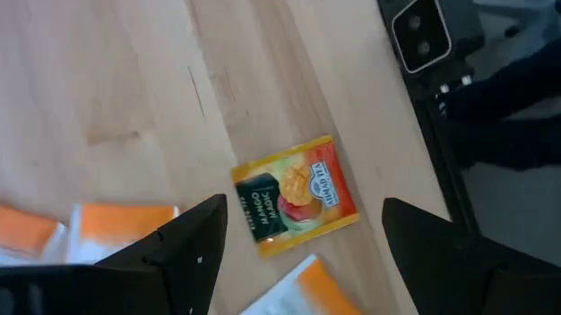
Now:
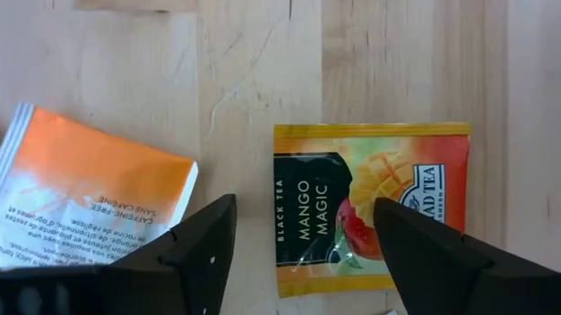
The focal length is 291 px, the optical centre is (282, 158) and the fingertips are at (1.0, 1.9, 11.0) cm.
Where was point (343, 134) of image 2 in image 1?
[267, 162]
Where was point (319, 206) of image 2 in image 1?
[267, 203]
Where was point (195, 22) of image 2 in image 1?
[155, 135]
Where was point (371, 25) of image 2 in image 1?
[248, 106]
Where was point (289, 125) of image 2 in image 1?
[237, 166]
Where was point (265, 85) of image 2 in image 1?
[203, 153]
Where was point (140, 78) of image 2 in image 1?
[133, 172]
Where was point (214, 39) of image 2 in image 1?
[167, 141]
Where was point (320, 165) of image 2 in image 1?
[260, 181]
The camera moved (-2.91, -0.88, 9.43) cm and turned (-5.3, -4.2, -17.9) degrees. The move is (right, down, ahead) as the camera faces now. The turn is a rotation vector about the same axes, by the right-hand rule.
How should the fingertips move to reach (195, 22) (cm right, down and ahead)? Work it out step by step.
Same point in image 1: (155, 135)
Lens distortion: small
Corrected for the turn = (155, 135) rotated by (5.3, 4.2, 17.9) degrees = (194, 75)
Parallax in y = 75 - 22 = 53 px
Pixels from centre = 75 - 158 = -83 px
Depth = (focal length * move down - pixels from centre * move ahead) / parallax = (291 * (-0.88) - (-83) * 9.43) / 53 = (-256.08 - (-782.69)) / 53 = 526.61 / 53 = 9.9 cm
Right of the camera = (x - centre x) * depth / focal length = (195 - 282) * 9.9 / 291 = -3.0 cm
Down from the camera = (y - centre y) * depth / focal length = (22 - 158) * 9.9 / 291 = -4.6 cm
Offset = (right, down, depth) - fingertips = (-3.0, -4.6, 9.9) - (1.0, 1.9, 11.0) = (-4.0, -6.5, -1.1) cm
Is that point where the fingertips would close? no
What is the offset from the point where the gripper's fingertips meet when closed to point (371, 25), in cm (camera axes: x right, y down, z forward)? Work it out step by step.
Same point in image 1: (248, 106)
Lens distortion: small
Corrected for the turn = (248, 106) rotated by (5.3, 4.2, 17.9) degrees = (291, 74)
Parallax in x = 291 - 371 = -80 px
Pixels from centre = 291 - 282 = 9 px
Depth = (focal length * move right - pixels from centre * move ahead) / parallax = (291 * (-2.91) - 9 * 9.43) / (-80) = (-846.81 - 84.87) / (-80) = -931.68 / (-80) = 11.6 cm
Right of the camera = (x - centre x) * depth / focal length = (371 - 282) * 11.6 / 291 = 3.5 cm
Down from the camera = (y - centre y) * depth / focal length = (25 - 158) * 11.6 / 291 = -5.3 cm
Offset = (right, down, depth) - fingertips = (3.5, -5.3, 11.6) - (1.0, 1.9, 11.0) = (2.5, -7.2, 0.6) cm
Is that point where the fingertips would close? no
